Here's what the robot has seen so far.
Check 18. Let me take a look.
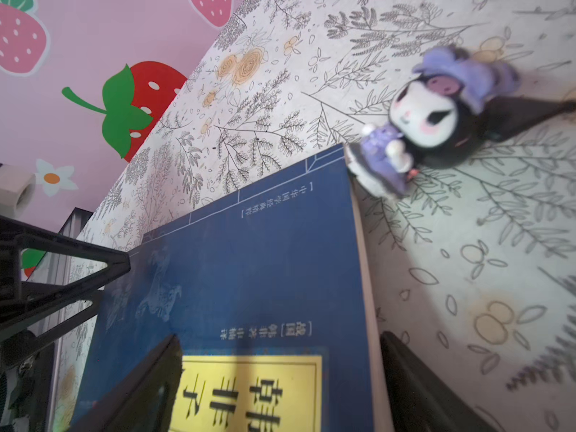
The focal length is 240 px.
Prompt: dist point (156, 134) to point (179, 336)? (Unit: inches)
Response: ~10.8 inches

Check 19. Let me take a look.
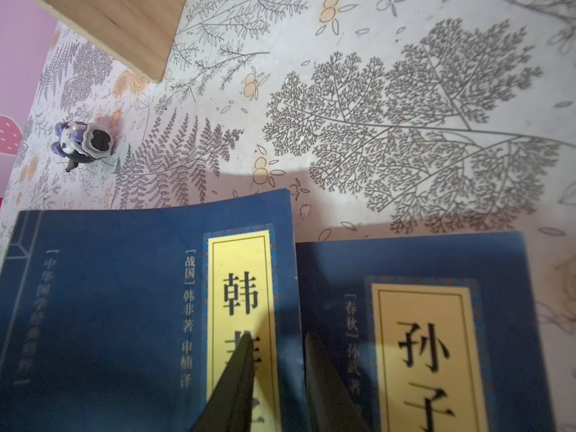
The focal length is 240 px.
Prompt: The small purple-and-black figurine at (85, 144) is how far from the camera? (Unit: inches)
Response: ~8.5 inches

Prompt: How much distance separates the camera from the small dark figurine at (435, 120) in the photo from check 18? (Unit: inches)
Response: ~3.3 inches

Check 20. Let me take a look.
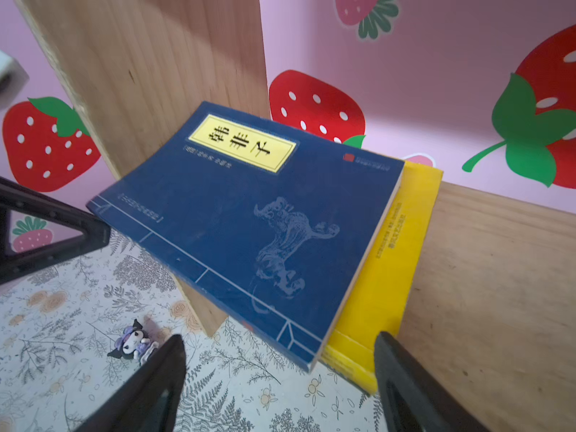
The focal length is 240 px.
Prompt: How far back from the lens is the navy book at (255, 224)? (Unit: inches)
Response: ~5.3 inches

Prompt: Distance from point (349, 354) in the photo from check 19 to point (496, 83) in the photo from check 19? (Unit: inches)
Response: ~4.5 inches

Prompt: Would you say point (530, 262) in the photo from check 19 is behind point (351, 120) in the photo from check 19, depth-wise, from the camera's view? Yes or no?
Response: no

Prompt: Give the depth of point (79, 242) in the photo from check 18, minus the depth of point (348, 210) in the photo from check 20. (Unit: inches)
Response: 1.3 inches

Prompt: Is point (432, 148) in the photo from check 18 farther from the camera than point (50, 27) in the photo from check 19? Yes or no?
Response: no

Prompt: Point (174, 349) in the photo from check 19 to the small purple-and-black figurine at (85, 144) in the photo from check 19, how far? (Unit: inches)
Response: ~8.5 inches

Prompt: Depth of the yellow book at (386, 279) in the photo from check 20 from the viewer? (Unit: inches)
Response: ~4.8 inches

